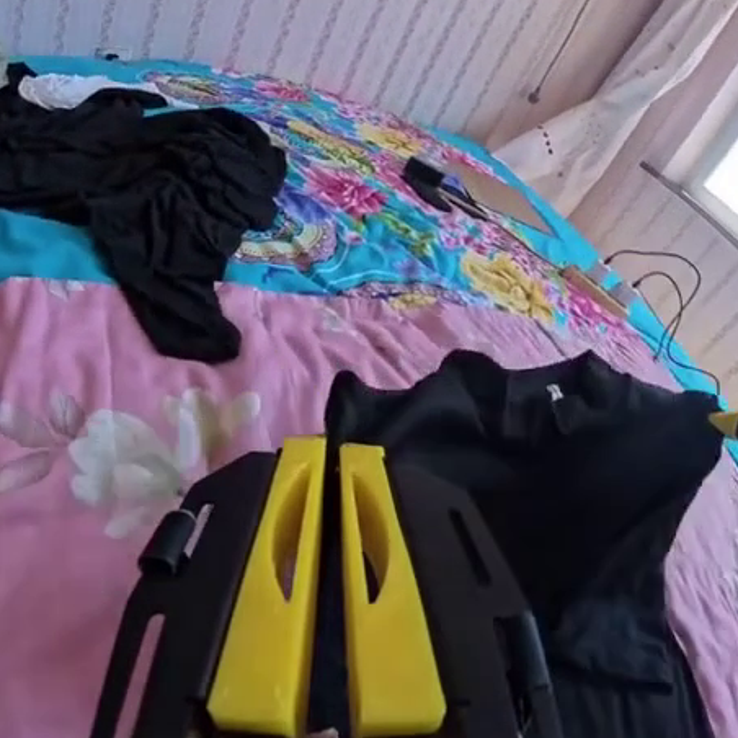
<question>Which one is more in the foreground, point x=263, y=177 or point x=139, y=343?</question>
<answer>Point x=139, y=343.</answer>
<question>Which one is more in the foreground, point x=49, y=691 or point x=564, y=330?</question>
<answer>Point x=49, y=691.</answer>
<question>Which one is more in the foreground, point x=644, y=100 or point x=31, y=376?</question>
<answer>Point x=31, y=376.</answer>
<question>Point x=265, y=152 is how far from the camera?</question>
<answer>0.803 metres.</answer>
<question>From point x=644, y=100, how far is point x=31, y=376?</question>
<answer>2.344 metres.</answer>
